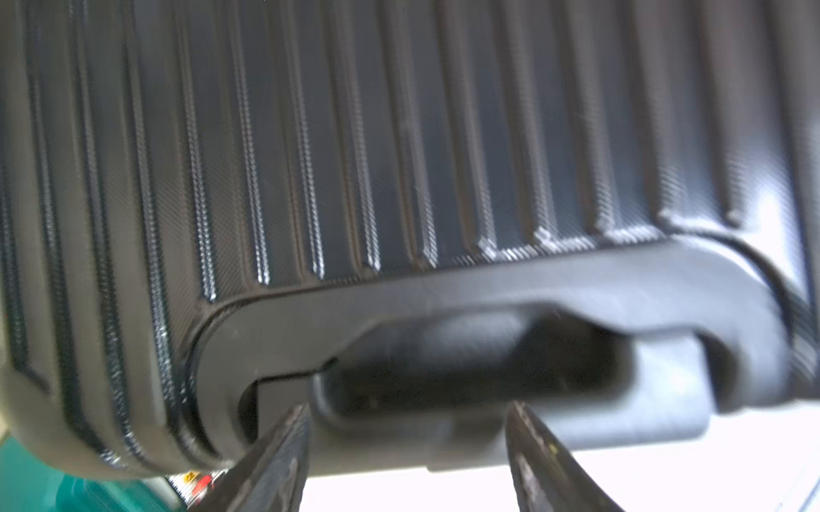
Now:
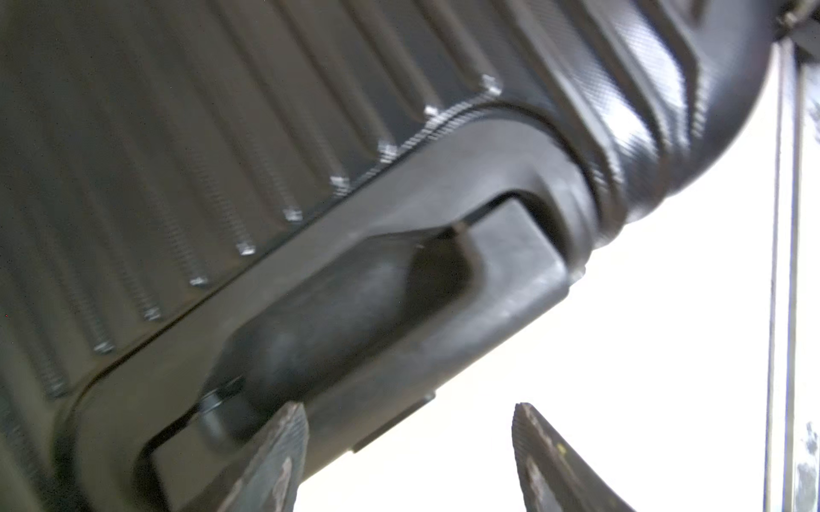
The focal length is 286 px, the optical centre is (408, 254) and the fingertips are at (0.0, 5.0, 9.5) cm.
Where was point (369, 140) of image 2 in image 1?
[595, 207]
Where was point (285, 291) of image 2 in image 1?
[443, 311]
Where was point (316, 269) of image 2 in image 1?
[479, 305]
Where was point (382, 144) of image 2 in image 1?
[605, 219]
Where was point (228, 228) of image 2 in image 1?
[423, 229]
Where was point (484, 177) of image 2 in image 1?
[684, 304]
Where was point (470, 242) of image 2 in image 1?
[632, 352]
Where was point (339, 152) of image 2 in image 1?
[559, 206]
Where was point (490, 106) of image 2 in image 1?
[731, 245]
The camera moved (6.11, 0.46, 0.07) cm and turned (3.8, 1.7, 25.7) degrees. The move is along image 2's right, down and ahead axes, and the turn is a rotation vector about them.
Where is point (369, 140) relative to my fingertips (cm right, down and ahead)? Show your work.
Match in image 1: (595, 207)
Lens distortion: small
Without the rotation = (595, 207) rotated by (-3.8, -1.7, -25.7) degrees = (547, 155)
Disparity in x = 547 - 369 = 178 px
Pixels from centre = 547 - 408 = 139 px
Depth = (focal length × move right - pixels from centre × move ahead) / disparity = (286 × 6.11 - 139 × 0.07) / 178 = (1747.46 - 9.73) / 178 = 1737.73 / 178 = 9.8 cm
Right of the camera ≈ -1.3 cm
Down from the camera ≈ -3.7 cm
Offset = (right, down, depth) - fingertips = (-1.3, -3.7, 9.8) - (0.0, 5.0, 9.5) = (-1.3, -8.7, 0.3) cm
Between the fingers? no
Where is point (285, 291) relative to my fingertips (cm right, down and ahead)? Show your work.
Match in image 1: (443, 311)
Lens distortion: small
Without the rotation = (443, 311) rotated by (-3.8, -1.7, -25.7) degrees = (461, 311)
Disparity in x = 461 - 285 = 176 px
Pixels from centre = 461 - 408 = 53 px
Depth = (focal length × move right - pixels from centre × move ahead) / disparity = (286 × 6.11 - 53 × 0.07) / 176 = (1747.46 - 3.71) / 176 = 1743.75 / 176 = 9.9 cm
Right of the camera = (x - centre x) × depth / focal length = (285 - 408) × 9.9 / 286 = -4.3 cm
Down from the camera = (y - centre y) × depth / focal length = (291 - 254) × 9.9 / 286 = 1.3 cm
Offset = (right, down, depth) - fingertips = (-4.3, 1.3, 9.9) - (0.0, 5.0, 9.5) = (-4.3, -3.7, 0.4) cm
Between the fingers? no
